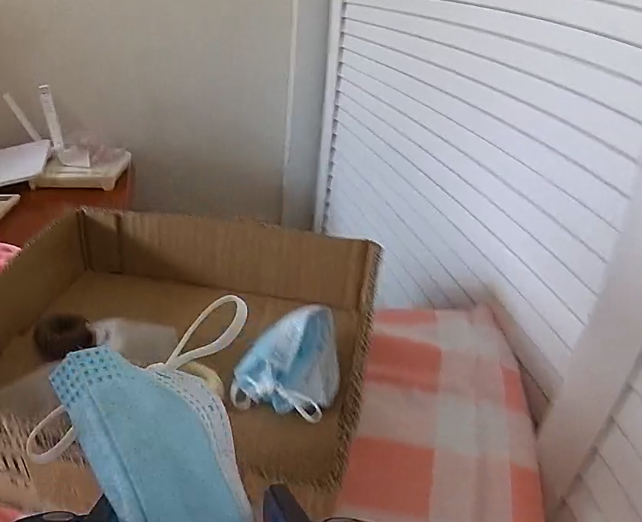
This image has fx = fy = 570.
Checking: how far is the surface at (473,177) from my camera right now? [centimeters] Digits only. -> 54.7
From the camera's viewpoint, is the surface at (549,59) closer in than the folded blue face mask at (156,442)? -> Nope.
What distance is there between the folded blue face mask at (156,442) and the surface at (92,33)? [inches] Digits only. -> 35.8
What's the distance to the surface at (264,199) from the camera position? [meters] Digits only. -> 1.078
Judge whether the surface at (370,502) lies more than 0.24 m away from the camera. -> Yep.
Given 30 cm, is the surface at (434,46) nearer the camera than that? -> Nope.
